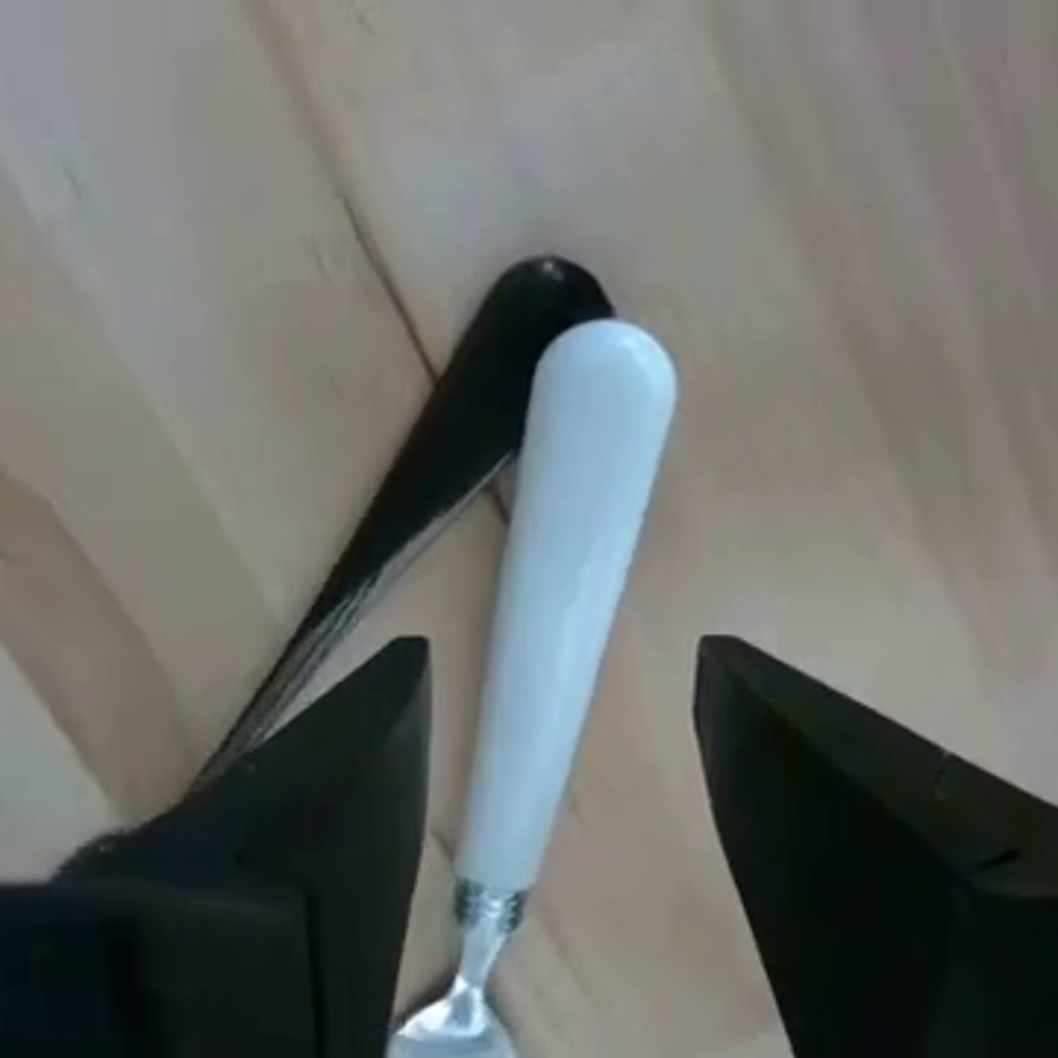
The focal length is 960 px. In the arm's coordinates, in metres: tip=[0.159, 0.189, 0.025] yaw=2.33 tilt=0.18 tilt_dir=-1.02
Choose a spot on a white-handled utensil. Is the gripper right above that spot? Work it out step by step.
White-handled utensil: pixel (545, 601)
Going straight down, the gripper lands at: (599, 610)
Gap right in the image ≈ -0.008 m
Gap up in the image ≈ 0.001 m
Image right, in the arm's axes = (cos(yaw), sin(yaw)) = (cos(2.33), sin(2.33)) = (-0.688, 0.725)
Image up, in the arm's axes = (-sin(yaw), cos(yaw)) = (-0.725, -0.688)
Move = gap right * image right + gap up * image up = -0.008 * (-0.688, 0.725) + 0.001 * (-0.725, -0.688) = (0.005, -0.006) m
New position = tip + move = (0.159, 0.189) + (0.005, -0.006) = (0.164, 0.183) m
Length of the move = sqrt(0.005^2 + (-0.006)^2) = 0.008 m
Lined up (within 0.02 m)? 0.008 < 0.02, so yes
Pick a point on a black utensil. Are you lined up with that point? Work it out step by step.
Black utensil: pixel (398, 530)
Going straight down, the gripper lands at: (599, 610)
Gap right in the image ≈ -0.029 m
Gap up in the image ≈ 0.007 m
Image right, in the arm's axes = (cos(yaw), sin(yaw)) = (cos(2.33), sin(2.33)) = (-0.688, 0.725)
Image up, in the arm's axes = (-sin(yaw), cos(yaw)) = (-0.725, -0.688)
Move = gap right * image right + gap up * image up = -0.029 * (-0.688, 0.725) + 0.007 * (-0.725, -0.688) = (0.015, -0.026) m
New position = tip + move = (0.159, 0.189) + (0.015, -0.026) = (0.174, 0.163) m
Length of the move = sqrt(0.015^2 + (-0.026)^2) = 0.030 m
Lined up (within 0.02 m)? 0.030 >= 0.02, so no
